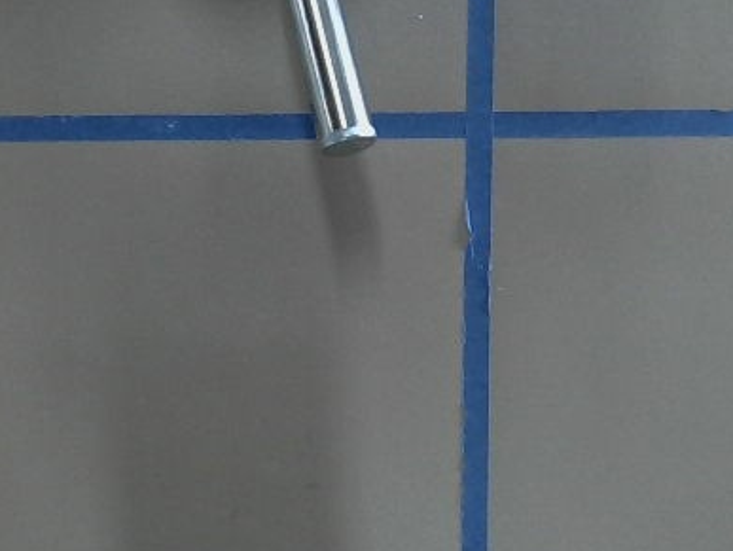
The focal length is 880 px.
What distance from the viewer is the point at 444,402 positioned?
0.333 metres

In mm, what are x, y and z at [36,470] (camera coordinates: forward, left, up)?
(342, 130, -77)

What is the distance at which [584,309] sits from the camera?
330 millimetres

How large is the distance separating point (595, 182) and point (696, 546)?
0.462 feet

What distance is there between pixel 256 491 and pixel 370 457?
0.046 metres

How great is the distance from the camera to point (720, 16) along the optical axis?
328mm

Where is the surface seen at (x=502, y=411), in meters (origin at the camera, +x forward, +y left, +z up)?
(0.332, -0.052, -0.052)

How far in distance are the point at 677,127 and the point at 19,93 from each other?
25.2 centimetres

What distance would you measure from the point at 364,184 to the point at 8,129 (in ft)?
0.465

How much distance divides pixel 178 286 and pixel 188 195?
0.116ft

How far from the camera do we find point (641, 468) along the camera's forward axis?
32.9 cm

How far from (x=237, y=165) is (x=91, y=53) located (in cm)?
7.2

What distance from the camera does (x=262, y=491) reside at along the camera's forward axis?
33.7 cm

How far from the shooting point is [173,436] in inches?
13.34

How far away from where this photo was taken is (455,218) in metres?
0.333

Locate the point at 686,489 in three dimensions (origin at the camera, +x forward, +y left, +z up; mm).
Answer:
(328, -119, -80)

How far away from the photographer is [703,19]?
328 mm

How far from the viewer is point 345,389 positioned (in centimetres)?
33.5
